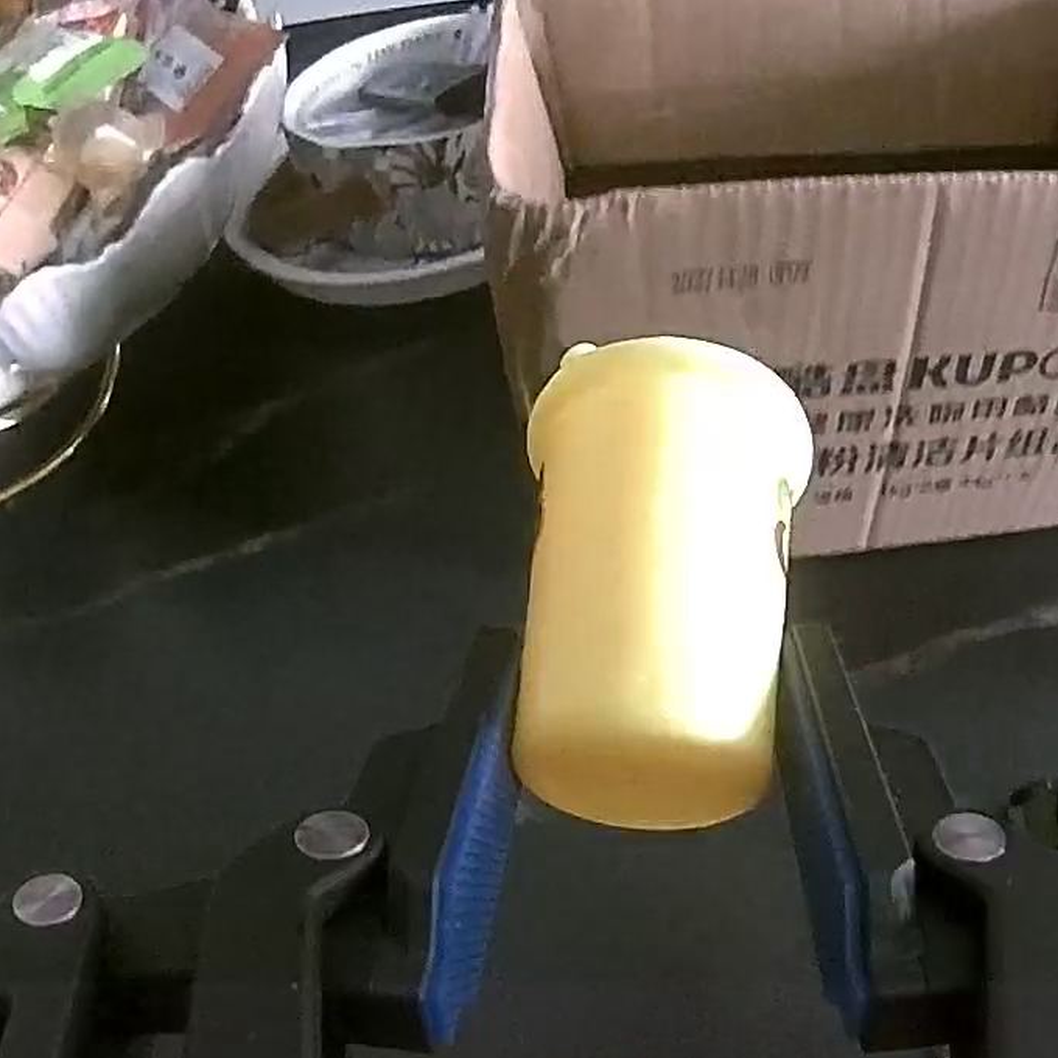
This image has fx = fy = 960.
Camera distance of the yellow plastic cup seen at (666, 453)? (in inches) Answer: The z-distance from the camera to the yellow plastic cup seen at (666, 453) is 4.7 in.
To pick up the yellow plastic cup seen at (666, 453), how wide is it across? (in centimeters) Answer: For the yellow plastic cup seen at (666, 453), the width is 3.0 cm.
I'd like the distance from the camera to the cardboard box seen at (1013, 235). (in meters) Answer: The range from the camera to the cardboard box seen at (1013, 235) is 0.220 m.
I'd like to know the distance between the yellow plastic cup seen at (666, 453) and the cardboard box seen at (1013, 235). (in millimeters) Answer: Between the yellow plastic cup seen at (666, 453) and the cardboard box seen at (1013, 235), the distance is 141 mm.
